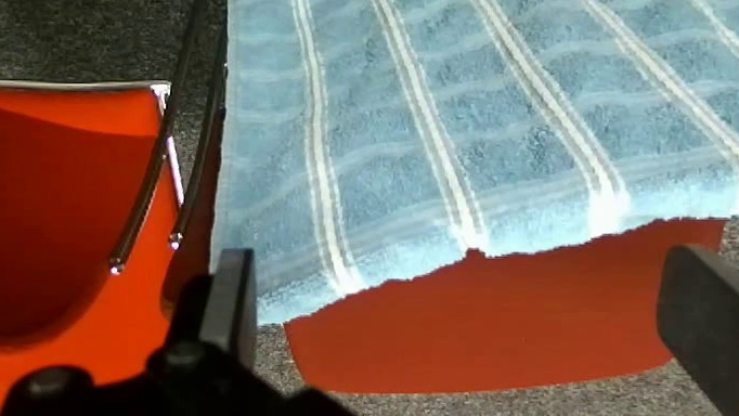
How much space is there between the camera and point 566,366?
0.853 meters

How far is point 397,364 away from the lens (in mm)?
834

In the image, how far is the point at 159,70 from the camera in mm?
1081

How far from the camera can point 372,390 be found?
858 millimetres

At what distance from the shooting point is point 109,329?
75.6 cm

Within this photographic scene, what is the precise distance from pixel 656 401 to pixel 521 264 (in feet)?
3.391

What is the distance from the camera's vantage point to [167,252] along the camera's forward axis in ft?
2.315

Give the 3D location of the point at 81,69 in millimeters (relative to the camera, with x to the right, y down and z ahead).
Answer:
(-430, -207, 1070)

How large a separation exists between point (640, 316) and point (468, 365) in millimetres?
187

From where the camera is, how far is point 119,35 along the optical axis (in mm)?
1042

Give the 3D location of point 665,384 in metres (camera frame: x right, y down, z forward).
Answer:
(0.600, 0.357, 1.586)

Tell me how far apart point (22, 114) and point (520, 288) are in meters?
0.498

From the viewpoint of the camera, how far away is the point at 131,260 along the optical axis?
0.704 m

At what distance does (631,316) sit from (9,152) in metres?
0.621

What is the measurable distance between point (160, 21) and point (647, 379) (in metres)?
1.190

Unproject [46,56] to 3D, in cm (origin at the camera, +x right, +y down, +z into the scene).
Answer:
(-47.9, -22.4, 105.4)

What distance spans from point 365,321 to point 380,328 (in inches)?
0.79

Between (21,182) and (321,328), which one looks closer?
(21,182)

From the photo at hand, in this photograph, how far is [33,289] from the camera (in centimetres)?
40.0
